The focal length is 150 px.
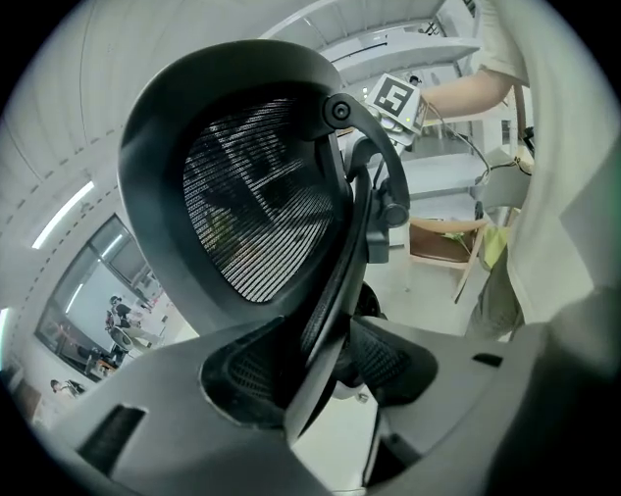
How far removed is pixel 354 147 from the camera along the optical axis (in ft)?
0.803

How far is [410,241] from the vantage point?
0.708 m

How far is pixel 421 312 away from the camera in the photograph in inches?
33.14

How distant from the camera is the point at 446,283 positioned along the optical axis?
839 millimetres

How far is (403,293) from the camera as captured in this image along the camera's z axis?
1007mm

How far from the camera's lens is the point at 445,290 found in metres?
0.820

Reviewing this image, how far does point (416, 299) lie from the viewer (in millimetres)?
918

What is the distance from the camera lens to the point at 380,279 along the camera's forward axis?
120.0 centimetres

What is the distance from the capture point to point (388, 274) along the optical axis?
1190 mm
